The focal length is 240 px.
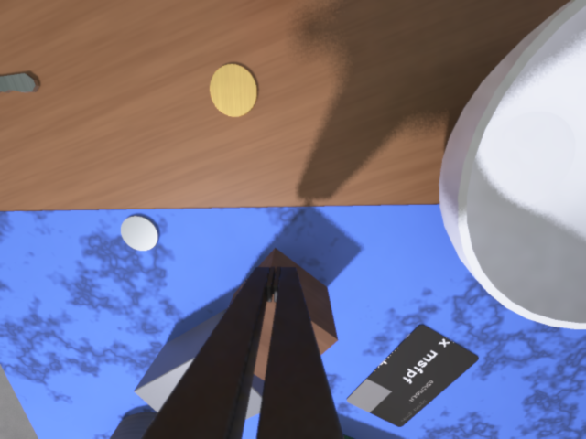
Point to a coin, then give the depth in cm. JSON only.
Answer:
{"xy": [233, 90], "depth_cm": 11.7}

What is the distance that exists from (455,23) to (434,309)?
15.7 cm

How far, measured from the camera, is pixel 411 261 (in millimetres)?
144

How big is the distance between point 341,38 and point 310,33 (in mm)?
15

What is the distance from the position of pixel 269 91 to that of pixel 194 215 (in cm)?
7.9

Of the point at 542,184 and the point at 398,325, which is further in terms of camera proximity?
the point at 398,325

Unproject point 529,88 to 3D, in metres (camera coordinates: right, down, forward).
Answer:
(0.109, -0.061, 0.109)

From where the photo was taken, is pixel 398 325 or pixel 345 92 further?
pixel 398 325

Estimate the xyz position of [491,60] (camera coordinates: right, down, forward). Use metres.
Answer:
(0.094, -0.076, 0.112)

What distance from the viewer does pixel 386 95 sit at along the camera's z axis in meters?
0.12

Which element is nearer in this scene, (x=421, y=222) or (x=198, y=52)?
(x=198, y=52)

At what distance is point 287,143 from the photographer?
12.6 centimetres

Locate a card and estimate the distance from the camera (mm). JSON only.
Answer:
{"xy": [412, 376], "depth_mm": 171}

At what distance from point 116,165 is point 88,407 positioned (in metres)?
0.20

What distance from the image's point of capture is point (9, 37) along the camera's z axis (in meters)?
0.11

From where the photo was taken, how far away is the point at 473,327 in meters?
0.16

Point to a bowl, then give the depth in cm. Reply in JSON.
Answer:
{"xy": [526, 176], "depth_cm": 12.4}

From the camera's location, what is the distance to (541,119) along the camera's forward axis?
0.378 feet

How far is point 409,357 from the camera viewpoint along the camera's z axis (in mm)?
166

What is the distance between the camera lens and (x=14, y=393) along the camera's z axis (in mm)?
1250
